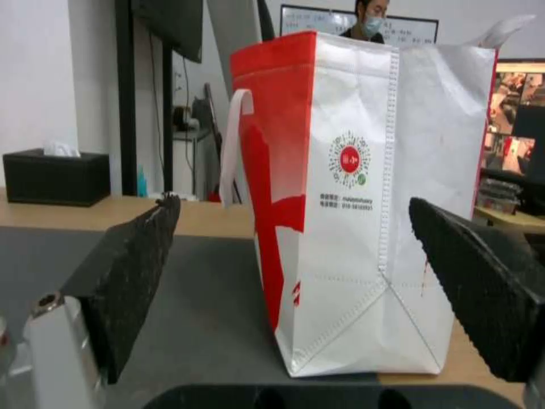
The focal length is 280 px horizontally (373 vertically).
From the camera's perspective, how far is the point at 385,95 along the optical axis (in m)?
0.303

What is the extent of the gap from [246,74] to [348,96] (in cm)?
12.9

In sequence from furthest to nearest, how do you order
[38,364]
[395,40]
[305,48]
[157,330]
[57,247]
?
[395,40], [57,247], [157,330], [305,48], [38,364]

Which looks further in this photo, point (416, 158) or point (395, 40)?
point (395, 40)

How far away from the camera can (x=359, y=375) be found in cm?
33.3

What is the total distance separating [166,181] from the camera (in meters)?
1.518

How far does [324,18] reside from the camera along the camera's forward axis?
2.653 m

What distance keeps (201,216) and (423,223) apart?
0.691 metres

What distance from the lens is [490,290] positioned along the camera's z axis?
0.266 ft

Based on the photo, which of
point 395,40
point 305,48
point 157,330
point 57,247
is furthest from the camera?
point 395,40

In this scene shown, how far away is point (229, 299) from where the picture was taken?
44.5 cm

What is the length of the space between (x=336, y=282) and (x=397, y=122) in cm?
14.9

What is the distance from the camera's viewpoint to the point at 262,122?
0.332 metres

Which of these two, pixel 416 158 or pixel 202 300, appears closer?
pixel 416 158

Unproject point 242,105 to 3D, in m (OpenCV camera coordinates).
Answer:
(-0.040, -0.094, 0.350)

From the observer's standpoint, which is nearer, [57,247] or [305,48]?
[305,48]

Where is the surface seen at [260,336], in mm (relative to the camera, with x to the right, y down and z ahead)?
(-18, 137, 379)

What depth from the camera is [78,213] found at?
691 millimetres

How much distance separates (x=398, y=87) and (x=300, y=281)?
0.195m

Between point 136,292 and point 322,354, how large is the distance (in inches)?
11.10

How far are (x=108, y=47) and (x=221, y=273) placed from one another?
2.662 feet

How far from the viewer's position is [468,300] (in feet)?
0.300

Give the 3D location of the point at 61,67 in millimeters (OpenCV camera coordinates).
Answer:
(-602, -290, 772)
